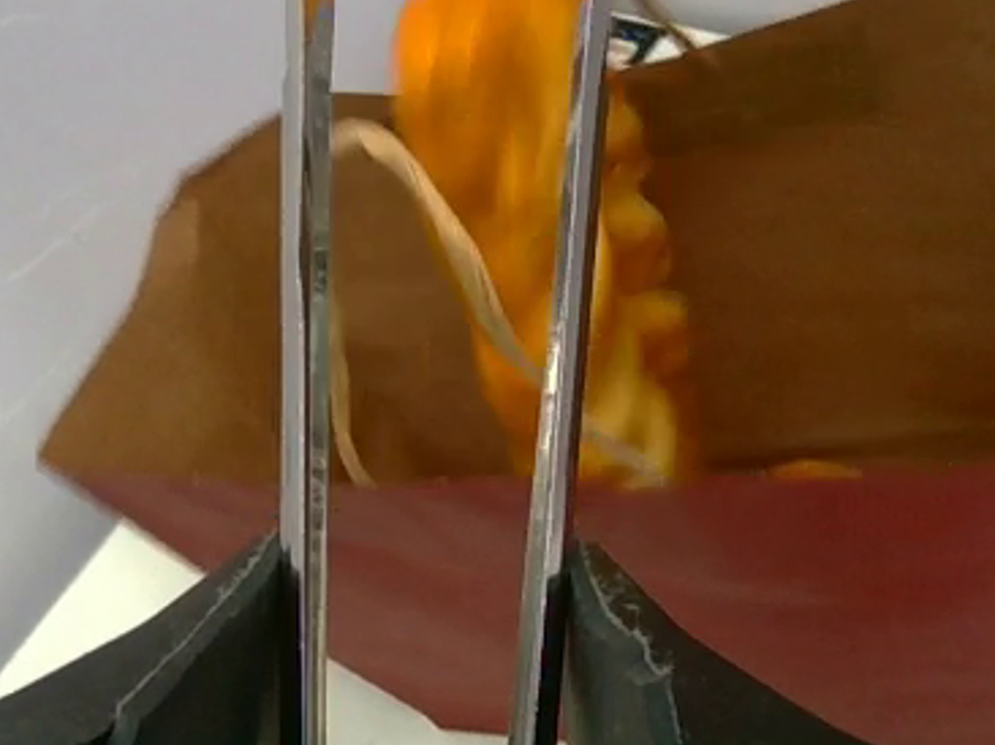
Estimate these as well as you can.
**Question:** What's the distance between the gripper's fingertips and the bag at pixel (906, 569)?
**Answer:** approx. 142 mm

